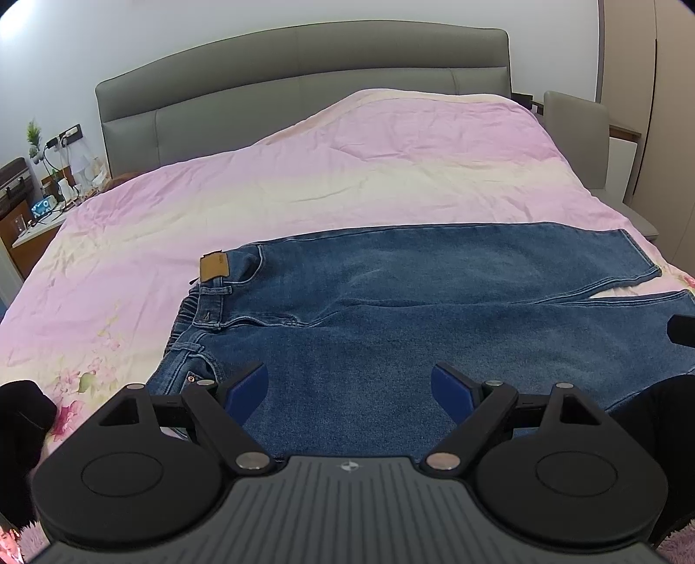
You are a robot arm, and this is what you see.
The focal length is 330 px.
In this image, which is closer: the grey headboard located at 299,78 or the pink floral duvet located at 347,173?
Comparing how far the grey headboard located at 299,78 and the pink floral duvet located at 347,173 are from the camera, the nearer is the pink floral duvet.
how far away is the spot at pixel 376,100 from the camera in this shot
The picture puts the spot at pixel 376,100 at a depth of 1.042 m.
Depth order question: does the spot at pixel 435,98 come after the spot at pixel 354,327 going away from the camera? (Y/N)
Y
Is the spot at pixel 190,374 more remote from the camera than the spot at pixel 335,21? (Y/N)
N
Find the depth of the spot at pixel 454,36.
Measured from the camera, the spot at pixel 454,36 is 1.052 m away.
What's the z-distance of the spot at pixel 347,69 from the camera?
The spot at pixel 347,69 sits 1.123 m from the camera.
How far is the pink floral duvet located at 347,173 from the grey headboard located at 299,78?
Measured point to point, the pink floral duvet located at 347,173 and the grey headboard located at 299,78 are 0.667 m apart.
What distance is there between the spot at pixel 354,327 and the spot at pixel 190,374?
The spot at pixel 354,327 and the spot at pixel 190,374 are 0.229 m apart.
